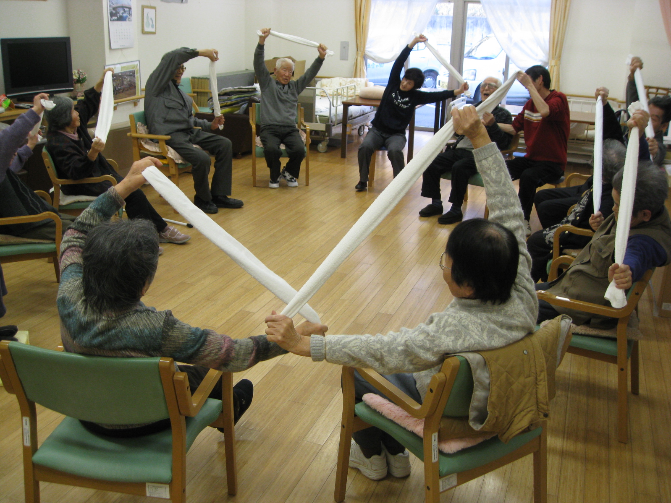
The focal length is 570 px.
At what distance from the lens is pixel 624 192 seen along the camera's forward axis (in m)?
2.25

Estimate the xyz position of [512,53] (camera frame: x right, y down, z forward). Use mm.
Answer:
(2379, -2652, 7685)

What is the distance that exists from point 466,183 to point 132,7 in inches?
146

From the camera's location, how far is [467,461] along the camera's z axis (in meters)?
1.59

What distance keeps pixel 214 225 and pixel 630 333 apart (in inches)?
66.0

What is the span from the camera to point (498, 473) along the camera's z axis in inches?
83.0

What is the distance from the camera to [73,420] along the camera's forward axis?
168cm

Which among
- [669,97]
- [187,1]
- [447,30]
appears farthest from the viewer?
[447,30]

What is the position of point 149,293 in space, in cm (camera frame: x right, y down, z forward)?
(-111, 25, 342)

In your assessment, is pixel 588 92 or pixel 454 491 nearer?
pixel 454 491

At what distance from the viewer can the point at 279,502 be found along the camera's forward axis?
6.38 feet

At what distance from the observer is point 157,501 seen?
1.93 meters

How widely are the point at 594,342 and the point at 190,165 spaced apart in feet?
12.4

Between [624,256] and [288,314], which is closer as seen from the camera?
[288,314]

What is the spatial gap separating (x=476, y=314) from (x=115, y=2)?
5234 mm

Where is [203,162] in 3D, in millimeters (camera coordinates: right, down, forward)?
(-1115, -755, 4836)

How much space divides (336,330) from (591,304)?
1.34m

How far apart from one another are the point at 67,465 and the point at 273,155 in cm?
433

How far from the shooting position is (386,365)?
1.51 meters

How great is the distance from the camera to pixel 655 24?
6.72 meters

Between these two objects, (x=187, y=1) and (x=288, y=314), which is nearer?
(x=288, y=314)

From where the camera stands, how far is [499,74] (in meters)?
8.16

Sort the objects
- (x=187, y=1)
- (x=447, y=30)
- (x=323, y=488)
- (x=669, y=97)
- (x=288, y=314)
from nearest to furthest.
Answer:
(x=288, y=314)
(x=323, y=488)
(x=669, y=97)
(x=187, y=1)
(x=447, y=30)
